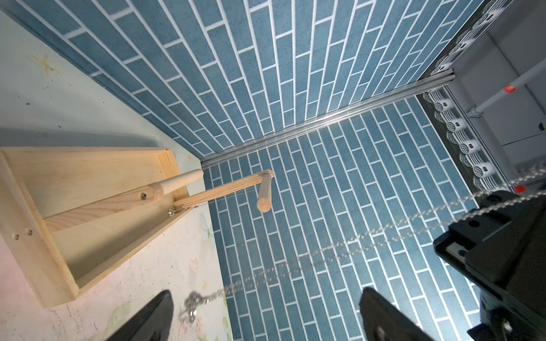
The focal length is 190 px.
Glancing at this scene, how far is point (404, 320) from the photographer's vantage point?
0.227 feet

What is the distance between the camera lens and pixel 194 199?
435 millimetres

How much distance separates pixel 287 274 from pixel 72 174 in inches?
23.03

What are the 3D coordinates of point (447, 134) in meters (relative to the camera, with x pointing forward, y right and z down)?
(0.636, 0.600, -0.152)

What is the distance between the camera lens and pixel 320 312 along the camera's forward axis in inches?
23.65

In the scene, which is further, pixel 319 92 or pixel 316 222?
pixel 316 222

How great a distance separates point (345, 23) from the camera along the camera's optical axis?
15.75 inches

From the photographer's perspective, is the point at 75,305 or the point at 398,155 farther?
the point at 398,155

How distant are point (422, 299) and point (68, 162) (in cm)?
85.8

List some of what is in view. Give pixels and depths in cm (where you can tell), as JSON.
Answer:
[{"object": "necklace", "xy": [339, 248]}, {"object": "pale wooden jewelry display stand", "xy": [89, 176], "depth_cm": 27.9}, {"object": "pendant", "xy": [177, 209], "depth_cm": 45.7}]

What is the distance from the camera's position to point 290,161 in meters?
0.711

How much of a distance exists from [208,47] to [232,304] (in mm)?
692

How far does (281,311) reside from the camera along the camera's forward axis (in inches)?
24.45

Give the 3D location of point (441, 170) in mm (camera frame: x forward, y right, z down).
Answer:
(618, 566, -37)

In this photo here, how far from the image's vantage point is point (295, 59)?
450mm

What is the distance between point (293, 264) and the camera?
64.1cm

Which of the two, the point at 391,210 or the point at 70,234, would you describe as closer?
the point at 70,234

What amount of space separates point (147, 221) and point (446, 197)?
829 millimetres
